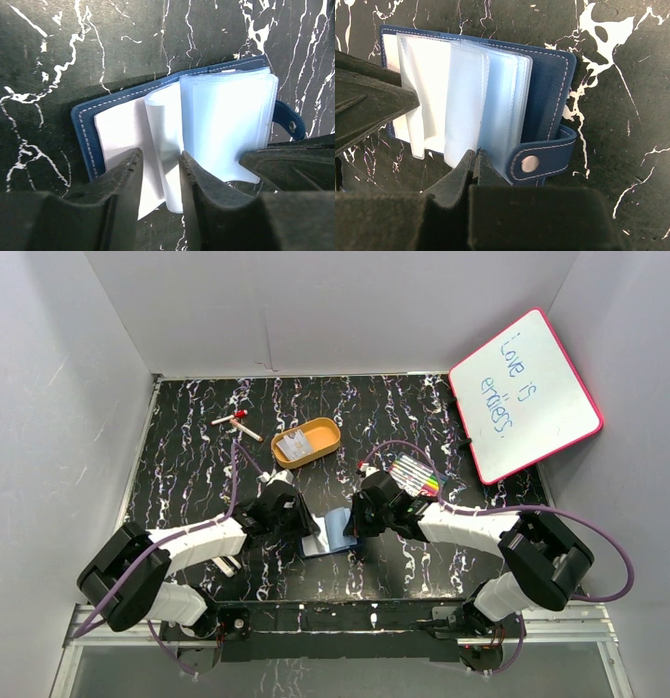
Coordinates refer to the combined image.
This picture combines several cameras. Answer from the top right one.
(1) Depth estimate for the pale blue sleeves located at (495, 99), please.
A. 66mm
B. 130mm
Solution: B
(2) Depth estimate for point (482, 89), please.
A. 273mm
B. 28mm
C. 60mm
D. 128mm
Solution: D
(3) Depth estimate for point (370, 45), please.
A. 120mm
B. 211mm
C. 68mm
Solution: B
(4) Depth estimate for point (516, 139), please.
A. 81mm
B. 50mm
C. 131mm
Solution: C
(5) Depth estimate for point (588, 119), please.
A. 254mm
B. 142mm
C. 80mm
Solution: B
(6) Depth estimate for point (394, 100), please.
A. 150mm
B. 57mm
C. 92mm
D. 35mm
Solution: A
